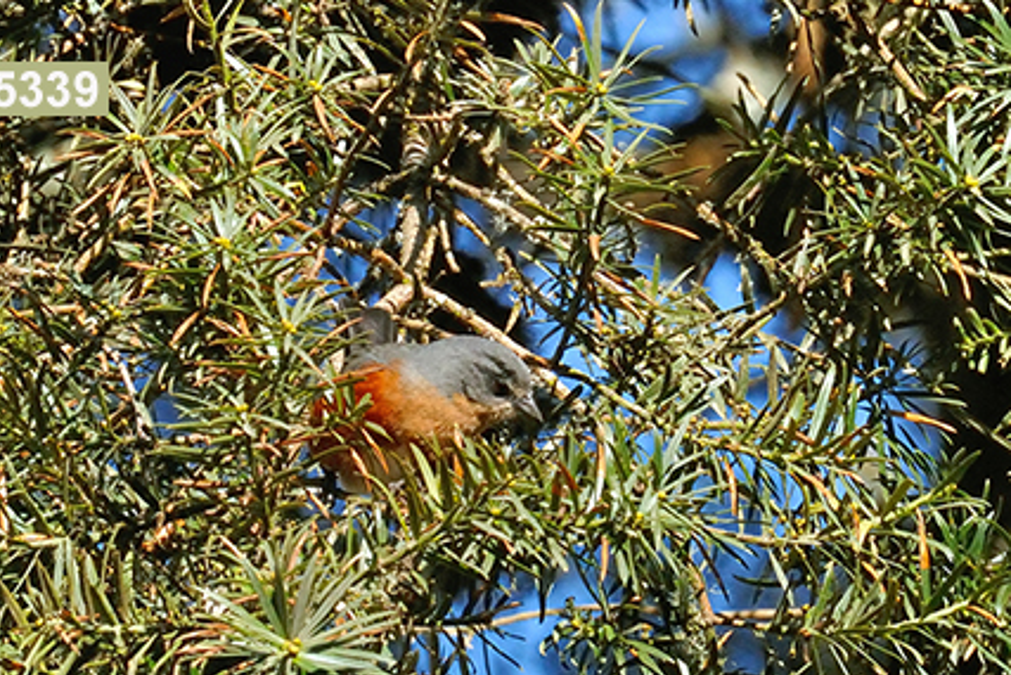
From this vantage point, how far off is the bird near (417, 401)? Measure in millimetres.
Approximately 622 mm.

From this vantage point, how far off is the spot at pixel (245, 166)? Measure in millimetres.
Approximately 522 mm.

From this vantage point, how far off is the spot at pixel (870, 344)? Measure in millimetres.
Approximately 572 mm.

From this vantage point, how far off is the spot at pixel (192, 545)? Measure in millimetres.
Approximately 523 mm.

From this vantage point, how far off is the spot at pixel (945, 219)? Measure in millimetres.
Approximately 544 mm.

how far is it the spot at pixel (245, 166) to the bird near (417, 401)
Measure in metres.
Approximately 0.125 m.

